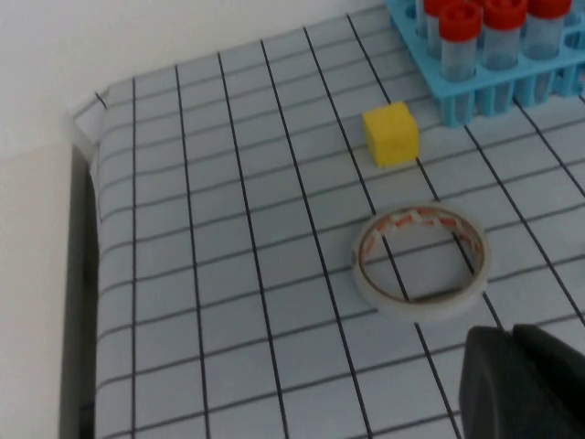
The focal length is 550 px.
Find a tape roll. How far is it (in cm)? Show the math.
Pixel: (453, 304)
Opposite edges: (353, 268), (491, 258)
Span in the image = √((491 − 353)² + (268 − 258)²) = 138 px
Actual span ≈ 9.4 cm
Depth = focal length × actual span / span in the image = 550 × 9.4 / 138 = 37.5 cm
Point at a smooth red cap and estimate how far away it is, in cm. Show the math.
Pixel: (460, 20)
Opposite edges: (439, 21), (481, 21)
Span in the image = 481 − 439 = 42 px
Actual span ≈ 3.1 cm
Depth = focal length × actual span / span in the image = 550 × 3.1 / 42 = 40.6 cm
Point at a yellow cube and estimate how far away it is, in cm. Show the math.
Pixel: (390, 127)
Opposite edges: (385, 106), (399, 163)
Span in the image = √((399 − 385)² + (163 − 106)²) = 59 px
Actual span ≈ 4.9 cm
Depth = focal length × actual span / span in the image = 550 × 4.9 / 59 = 45.7 cm
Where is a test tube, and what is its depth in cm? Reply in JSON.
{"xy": [505, 16], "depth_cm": 40.3}
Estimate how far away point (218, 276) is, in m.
0.439
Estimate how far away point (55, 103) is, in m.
0.665
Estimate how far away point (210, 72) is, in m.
0.628
